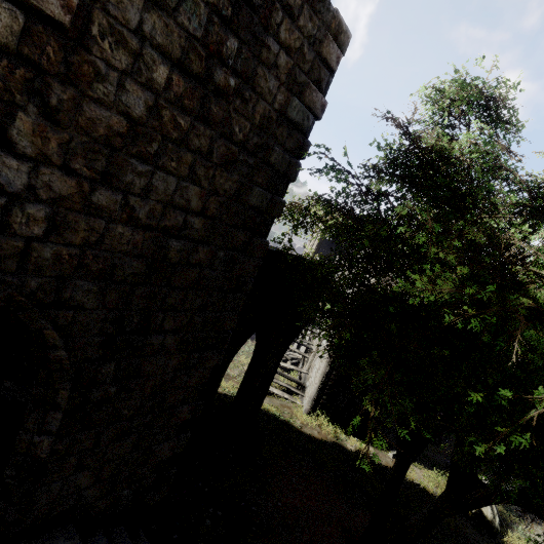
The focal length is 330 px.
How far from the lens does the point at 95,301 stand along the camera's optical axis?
4.38 meters

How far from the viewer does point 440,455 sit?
17.0 m

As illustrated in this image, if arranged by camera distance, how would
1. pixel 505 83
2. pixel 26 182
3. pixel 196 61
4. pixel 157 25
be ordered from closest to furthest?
pixel 26 182 → pixel 157 25 → pixel 196 61 → pixel 505 83

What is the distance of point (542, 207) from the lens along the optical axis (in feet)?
19.9

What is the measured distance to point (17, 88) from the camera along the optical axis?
2.89 meters

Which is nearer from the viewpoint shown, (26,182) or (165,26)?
(26,182)

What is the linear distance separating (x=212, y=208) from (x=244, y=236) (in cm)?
102

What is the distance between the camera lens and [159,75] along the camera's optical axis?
3.77m

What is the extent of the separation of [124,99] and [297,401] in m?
15.3

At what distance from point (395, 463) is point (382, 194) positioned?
648cm

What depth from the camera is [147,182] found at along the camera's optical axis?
13.8 feet

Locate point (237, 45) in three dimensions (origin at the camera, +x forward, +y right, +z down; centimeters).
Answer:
(436, -48, -314)

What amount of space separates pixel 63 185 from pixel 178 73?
1.94 metres

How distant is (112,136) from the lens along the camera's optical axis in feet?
12.0

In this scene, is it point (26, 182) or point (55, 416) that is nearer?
point (26, 182)

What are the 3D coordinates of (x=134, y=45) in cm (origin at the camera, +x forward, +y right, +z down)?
(344, -152, -250)

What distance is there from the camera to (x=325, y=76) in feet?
19.5

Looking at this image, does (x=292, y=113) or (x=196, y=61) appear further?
(x=292, y=113)

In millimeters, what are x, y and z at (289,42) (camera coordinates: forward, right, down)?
(5000, 282, -3639)

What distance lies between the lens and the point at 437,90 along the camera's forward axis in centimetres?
663

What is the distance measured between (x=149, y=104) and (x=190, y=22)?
1111 millimetres

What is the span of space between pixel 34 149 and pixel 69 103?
592 millimetres

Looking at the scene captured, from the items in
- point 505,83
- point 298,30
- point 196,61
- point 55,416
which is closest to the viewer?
point 196,61
